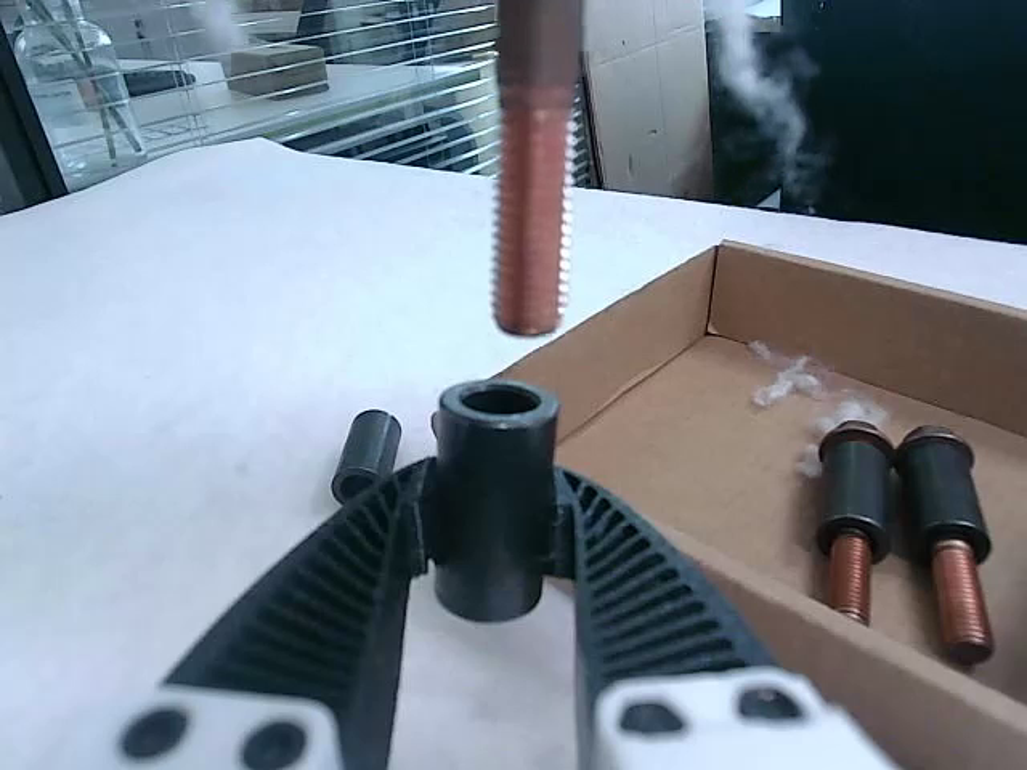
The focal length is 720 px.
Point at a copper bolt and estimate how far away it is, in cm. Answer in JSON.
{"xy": [968, 640], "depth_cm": 16.2}
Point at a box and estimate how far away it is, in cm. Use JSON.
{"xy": [653, 377], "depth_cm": 28.7}
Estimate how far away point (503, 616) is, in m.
0.123
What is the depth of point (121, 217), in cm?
53.9
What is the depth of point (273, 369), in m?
0.320
